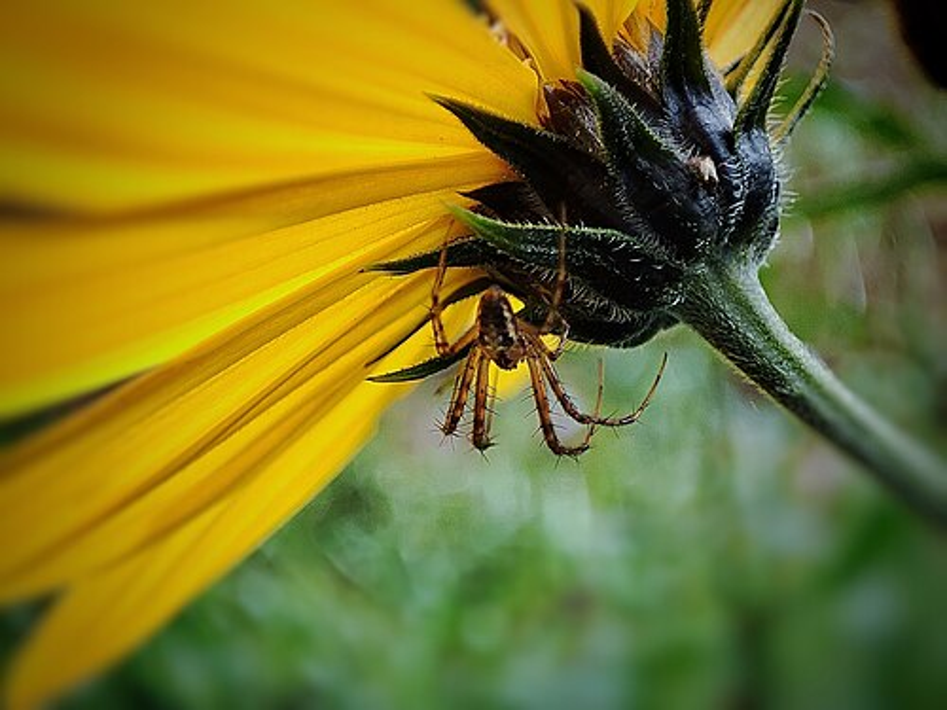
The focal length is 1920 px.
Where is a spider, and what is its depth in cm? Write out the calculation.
Position in the image: (510, 353)
Edge pixels: (430, 322), (635, 421)
Apparent span = sqrt((635 - 430)^2 + (421 - 322)^2) = 228 px
True span ≈ 1.7 cm
Distance from the camera = focal length * true span / apparent span = 1920 * 1.7 / 228 = 14.3 cm
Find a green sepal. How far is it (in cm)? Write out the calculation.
Position in the image: (542, 161)
Edge pixels: (432, 97), (620, 224)
Apparent span = sqrt((620 - 432)^2 + (224 - 97)^2) = 227 px
True span ≈ 1.4 cm
Distance from the camera = focal length * true span / apparent span = 1920 * 1.4 / 227 = 11.8 cm
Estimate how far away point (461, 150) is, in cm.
11.9
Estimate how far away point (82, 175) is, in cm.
9.0
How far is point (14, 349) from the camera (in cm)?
9.6
